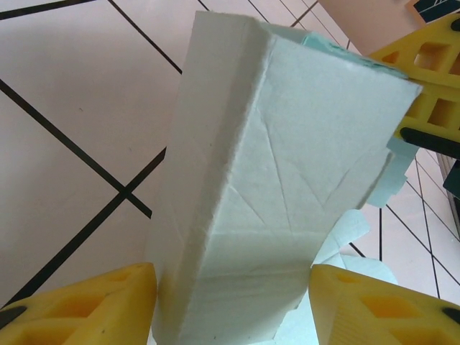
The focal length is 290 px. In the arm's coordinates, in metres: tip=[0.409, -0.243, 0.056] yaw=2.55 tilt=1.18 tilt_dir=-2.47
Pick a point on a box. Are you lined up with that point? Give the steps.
Box: pixel (280, 165)
Going straight down, the gripper lands at: (232, 277)
Gap right in the image ≈ -0.015 m, ignoring height (the point only appears right of the landing spot because of the viewpoint)
Gap up in the image ≈ 0.014 m
Image right, in the arm's axes = (cos(yaw), sin(yaw)) = (cos(2.55), sin(2.55)) = (-0.830, 0.558)
Image up, in the arm's axes = (-sin(yaw), cos(yaw)) = (-0.558, -0.830)
Move = gap right · image right + gap up · image up = -0.015 · (-0.830, 0.558) + 0.014 · (-0.558, -0.830) = (0.005, -0.020) m
Target = tip + move = (0.409, -0.243) + (0.005, -0.020) = (0.414, -0.263) m
Length of the move = √(0.005² + (-0.020)²) = 0.021 m
Lined up (within 0.02 m)? 0.021 ≥ 0.02, so no
